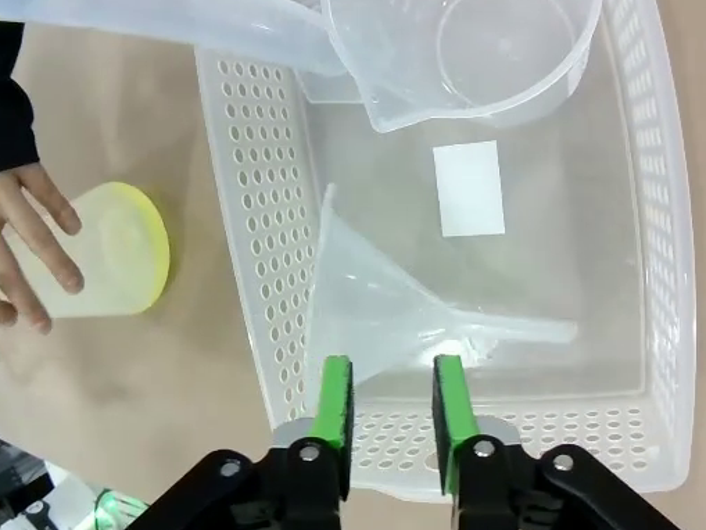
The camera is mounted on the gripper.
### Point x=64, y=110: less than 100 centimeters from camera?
Yep

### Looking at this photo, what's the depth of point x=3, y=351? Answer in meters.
Somewhere near 0.553 meters.

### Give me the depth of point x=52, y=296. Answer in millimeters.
Estimated at 462 millimeters.

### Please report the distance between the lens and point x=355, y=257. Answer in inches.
I'd say 12.2 inches.

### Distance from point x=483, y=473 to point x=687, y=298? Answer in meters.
They're about 0.139 meters apart.

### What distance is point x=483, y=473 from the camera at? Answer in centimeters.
The camera is 9.4 centimeters from point x=483, y=473.

